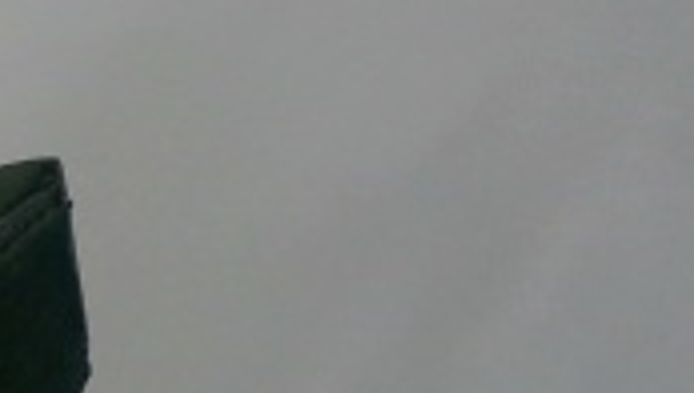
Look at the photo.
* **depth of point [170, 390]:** 22 cm
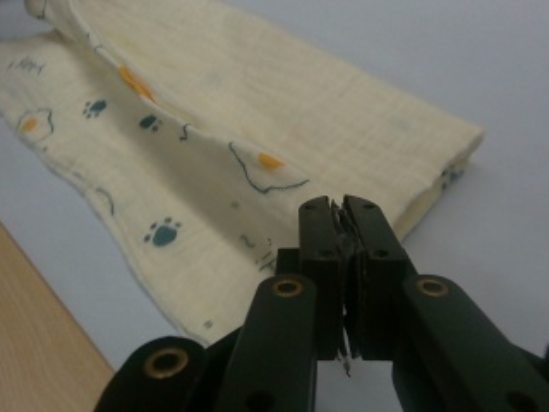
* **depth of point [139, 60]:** 24 cm
